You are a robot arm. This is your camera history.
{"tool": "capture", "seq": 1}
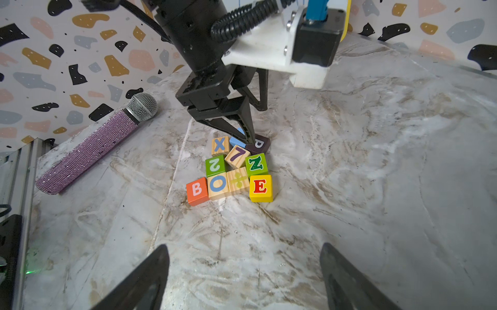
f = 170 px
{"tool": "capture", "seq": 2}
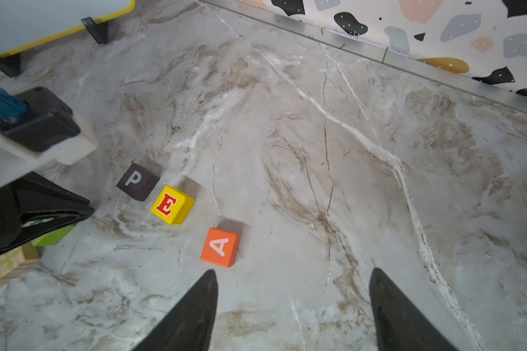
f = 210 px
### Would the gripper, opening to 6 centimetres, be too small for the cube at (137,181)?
no

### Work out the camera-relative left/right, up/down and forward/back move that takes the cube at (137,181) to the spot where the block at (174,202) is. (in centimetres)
4.8 centimetres right, 1.9 centimetres down, 1.5 centimetres back

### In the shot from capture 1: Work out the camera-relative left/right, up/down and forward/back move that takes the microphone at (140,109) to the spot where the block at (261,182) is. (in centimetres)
22.6 centimetres right, 11.7 centimetres down, 11.5 centimetres back

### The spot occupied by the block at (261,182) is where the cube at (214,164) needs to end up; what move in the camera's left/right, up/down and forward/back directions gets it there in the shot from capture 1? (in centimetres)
6.6 centimetres right, 2.0 centimetres down, 3.6 centimetres back

